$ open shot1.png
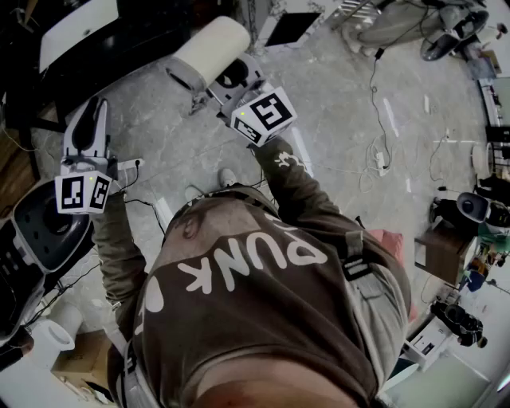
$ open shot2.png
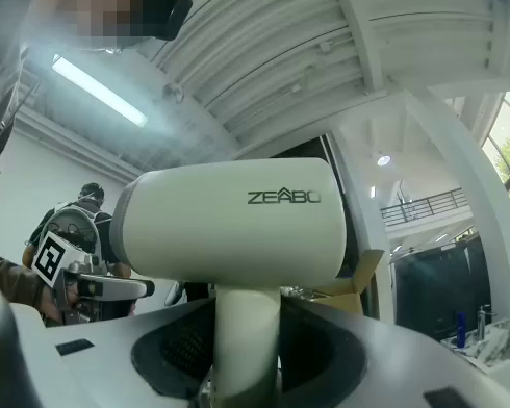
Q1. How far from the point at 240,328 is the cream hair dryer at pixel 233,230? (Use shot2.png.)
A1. About 5.6 centimeters

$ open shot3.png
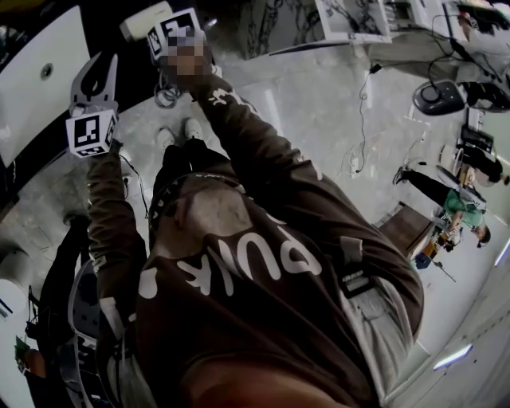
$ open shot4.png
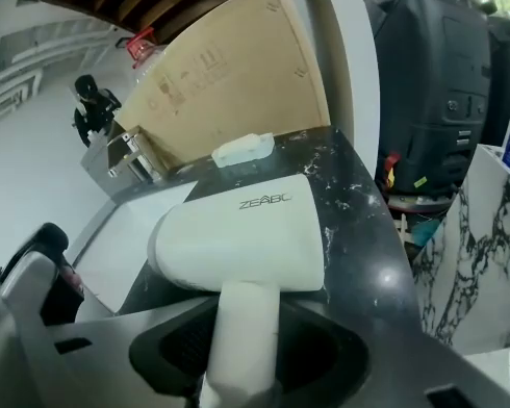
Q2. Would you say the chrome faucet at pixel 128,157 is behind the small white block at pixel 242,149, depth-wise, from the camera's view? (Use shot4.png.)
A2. Yes

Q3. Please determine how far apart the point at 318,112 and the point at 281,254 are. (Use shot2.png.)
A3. About 177.5 centimeters

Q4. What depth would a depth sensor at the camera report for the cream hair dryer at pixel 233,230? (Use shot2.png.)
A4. About 7.0 centimeters

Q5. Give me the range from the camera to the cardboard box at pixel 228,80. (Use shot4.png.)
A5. About 27.0 centimeters

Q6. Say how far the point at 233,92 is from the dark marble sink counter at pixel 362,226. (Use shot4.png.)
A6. About 32.8 centimeters

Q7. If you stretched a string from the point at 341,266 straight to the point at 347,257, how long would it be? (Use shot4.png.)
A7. About 0.8 centimeters

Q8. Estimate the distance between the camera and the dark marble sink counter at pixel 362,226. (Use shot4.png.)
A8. About 12.2 centimeters

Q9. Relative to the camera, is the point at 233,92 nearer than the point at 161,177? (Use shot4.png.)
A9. Yes

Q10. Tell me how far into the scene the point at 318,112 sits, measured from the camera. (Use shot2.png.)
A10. About 143.3 centimeters

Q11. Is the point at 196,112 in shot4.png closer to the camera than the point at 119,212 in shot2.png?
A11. No

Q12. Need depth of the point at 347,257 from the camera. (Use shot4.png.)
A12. About 10.9 centimeters

